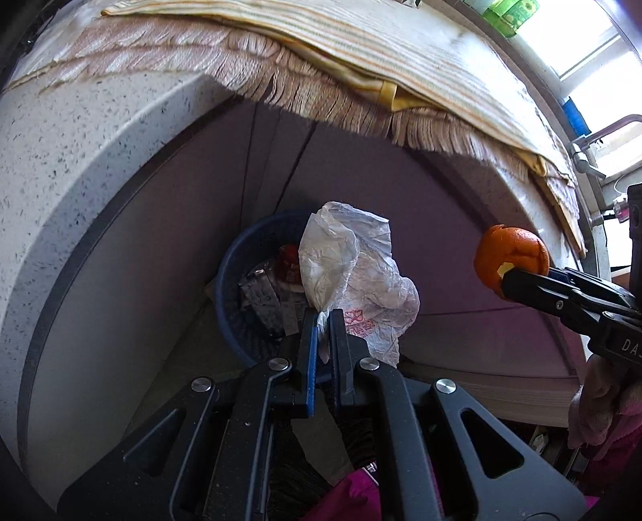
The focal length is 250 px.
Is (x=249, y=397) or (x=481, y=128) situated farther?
(x=481, y=128)

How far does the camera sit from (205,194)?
0.758ft

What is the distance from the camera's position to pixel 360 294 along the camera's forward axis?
13.6 centimetres

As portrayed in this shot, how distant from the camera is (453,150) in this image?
148 mm

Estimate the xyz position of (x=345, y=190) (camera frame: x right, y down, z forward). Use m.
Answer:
(0.031, -0.083, 0.311)

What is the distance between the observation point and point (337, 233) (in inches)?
4.90

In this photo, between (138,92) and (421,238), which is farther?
(421,238)

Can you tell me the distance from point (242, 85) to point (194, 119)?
32mm

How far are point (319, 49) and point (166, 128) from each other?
0.318 feet

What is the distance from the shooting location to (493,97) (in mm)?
148

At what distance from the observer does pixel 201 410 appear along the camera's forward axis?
2.08 inches

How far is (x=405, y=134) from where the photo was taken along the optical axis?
0.142 metres

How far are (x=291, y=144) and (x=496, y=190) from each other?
0.777ft

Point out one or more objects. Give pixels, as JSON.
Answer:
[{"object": "crumpled plastic bag", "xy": [353, 273]}]

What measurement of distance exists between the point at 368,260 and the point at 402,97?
109mm

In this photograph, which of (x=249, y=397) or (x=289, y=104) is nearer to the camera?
(x=249, y=397)

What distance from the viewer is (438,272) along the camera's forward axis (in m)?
0.333

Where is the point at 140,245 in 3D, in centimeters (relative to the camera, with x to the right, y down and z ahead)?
(-15.2, -0.8, 16.8)
